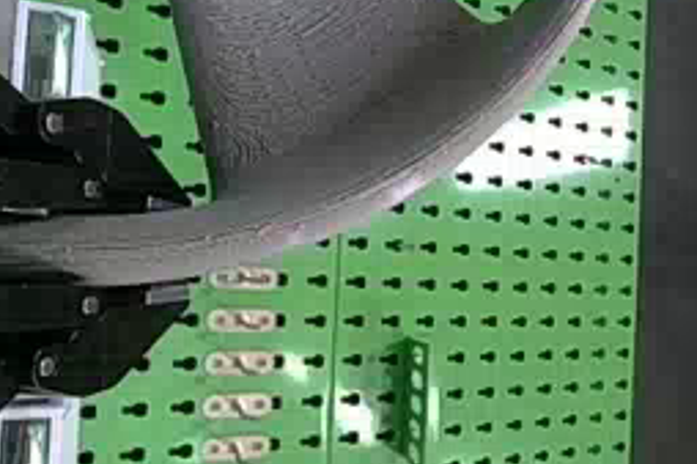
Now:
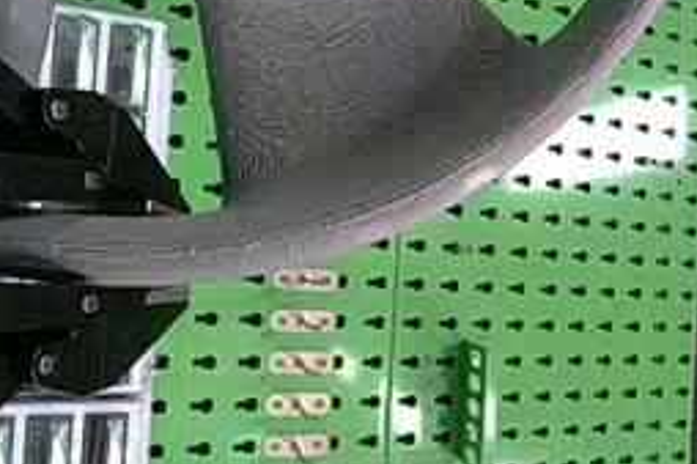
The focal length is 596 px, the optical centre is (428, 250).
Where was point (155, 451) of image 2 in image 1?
[84, 458]
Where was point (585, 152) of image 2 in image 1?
[526, 150]
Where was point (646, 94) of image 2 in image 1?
[584, 94]
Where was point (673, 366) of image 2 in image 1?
[613, 360]
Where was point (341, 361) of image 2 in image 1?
[282, 360]
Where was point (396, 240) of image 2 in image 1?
[337, 238]
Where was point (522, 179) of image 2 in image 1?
[464, 177]
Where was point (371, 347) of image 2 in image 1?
[313, 346]
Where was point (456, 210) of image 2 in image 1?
[399, 207]
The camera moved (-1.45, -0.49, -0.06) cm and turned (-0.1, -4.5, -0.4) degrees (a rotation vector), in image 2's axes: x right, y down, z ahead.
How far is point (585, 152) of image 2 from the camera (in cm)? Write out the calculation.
Match in image 1: (526, 150)
Lens distortion: small
Corrected for the turn = (526, 150) rotated by (0.1, 4.5, 0.4) degrees = (576, 148)
Parallax in x = 576 - 585 = -9 px, too small to triangulate
Depth by eye ≈ 86.1 cm
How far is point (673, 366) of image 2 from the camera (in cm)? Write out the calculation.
Match in image 1: (613, 360)
Lens distortion: small
Corrected for the turn = (613, 360) rotated by (0.1, 4.5, 0.4) degrees = (665, 363)
Parallax in x = 665 - 673 = -8 px, too small to triangulate
Depth by eye ≈ 89.4 cm
